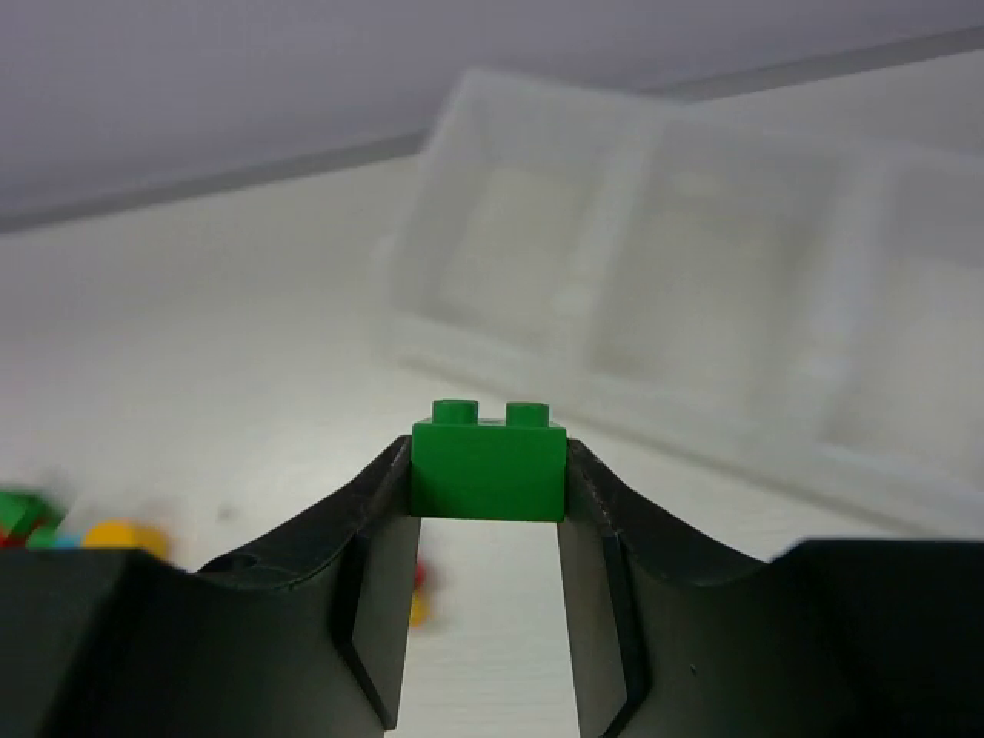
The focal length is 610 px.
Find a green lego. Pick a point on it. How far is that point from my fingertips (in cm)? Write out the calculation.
Where the fingertips would meet: pixel (486, 451), depth ≈ 14.9 cm
Green lego: pixel (486, 469), depth ≈ 12.4 cm
Ahead = object depth - fingertip depth = 12.4 - 14.9 = -2.5 cm
Right of the fingertips ≈ 0.0 cm
Down from the fingertips ≈ 0.0 cm
Total distance = √(ahead² + right² + down²) = √((-2.5)² + 0.0² + 0.0²) = 2.5 cm
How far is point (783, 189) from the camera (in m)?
0.364
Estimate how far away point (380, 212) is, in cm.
44.9
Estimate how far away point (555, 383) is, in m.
0.341
